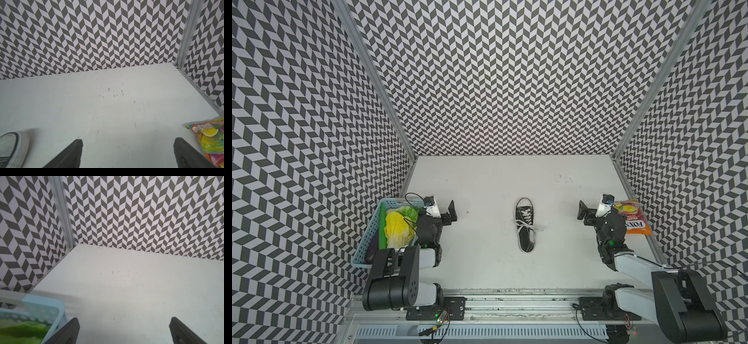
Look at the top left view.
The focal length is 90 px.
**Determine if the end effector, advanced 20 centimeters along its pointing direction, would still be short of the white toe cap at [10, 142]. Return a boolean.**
false

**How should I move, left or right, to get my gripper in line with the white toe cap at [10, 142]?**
left

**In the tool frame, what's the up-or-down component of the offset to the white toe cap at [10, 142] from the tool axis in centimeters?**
down: 11.0 centimeters

